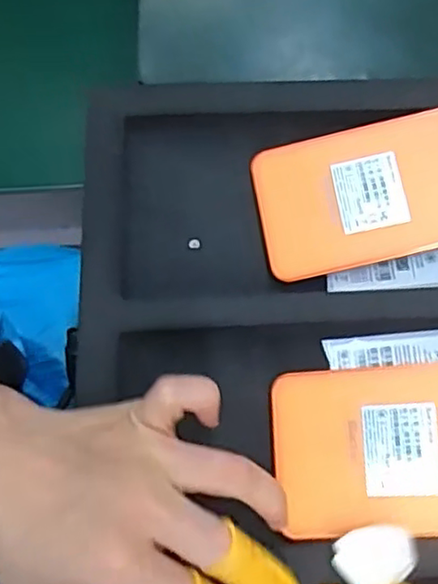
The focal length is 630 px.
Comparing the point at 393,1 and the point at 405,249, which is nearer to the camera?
the point at 405,249

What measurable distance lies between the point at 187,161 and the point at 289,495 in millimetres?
181

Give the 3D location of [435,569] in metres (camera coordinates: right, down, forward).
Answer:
(0.099, 0.125, 0.295)

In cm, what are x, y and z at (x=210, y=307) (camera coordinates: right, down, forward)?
(-0.3, 0.6, 32.6)

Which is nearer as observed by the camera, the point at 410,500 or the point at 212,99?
the point at 410,500

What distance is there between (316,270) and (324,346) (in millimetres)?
42

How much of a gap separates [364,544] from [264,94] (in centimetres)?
23.0

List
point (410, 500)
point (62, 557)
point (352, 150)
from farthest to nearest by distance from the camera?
point (352, 150) → point (410, 500) → point (62, 557)

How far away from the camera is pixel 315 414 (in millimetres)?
317

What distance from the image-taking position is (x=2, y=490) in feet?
0.88

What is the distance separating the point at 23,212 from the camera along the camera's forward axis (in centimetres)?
66.3

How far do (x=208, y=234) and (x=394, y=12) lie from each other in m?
0.21

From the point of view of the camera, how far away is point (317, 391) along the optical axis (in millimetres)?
319

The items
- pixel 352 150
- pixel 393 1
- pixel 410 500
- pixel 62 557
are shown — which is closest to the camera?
pixel 62 557

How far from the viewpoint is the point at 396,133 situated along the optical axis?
12.96 inches

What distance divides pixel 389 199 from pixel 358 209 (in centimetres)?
1.8

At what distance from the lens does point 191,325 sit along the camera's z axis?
1.061 ft

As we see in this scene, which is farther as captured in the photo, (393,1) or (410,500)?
(393,1)

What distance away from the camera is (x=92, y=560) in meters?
0.25

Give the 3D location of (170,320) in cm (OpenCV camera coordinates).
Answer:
(-2.3, 1.3, 32.5)

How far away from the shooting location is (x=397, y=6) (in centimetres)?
39.9

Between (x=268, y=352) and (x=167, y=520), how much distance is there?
105 millimetres

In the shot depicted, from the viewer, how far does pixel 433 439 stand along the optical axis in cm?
30.1
